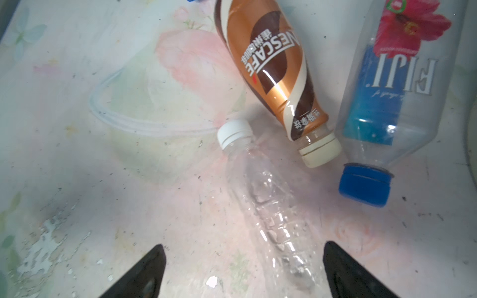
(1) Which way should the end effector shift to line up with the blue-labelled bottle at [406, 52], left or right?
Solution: right
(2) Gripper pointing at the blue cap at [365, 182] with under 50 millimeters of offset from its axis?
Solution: no
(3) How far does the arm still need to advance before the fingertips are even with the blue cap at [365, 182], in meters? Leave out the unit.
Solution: 0.04
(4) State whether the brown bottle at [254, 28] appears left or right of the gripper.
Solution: right
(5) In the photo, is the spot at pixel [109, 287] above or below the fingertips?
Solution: below
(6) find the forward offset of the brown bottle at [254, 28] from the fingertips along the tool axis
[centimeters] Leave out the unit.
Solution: 10
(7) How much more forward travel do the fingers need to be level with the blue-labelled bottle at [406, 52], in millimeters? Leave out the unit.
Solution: 67
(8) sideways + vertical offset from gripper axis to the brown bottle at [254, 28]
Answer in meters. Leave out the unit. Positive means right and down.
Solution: 0.01, -0.11
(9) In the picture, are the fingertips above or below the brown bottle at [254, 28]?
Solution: below
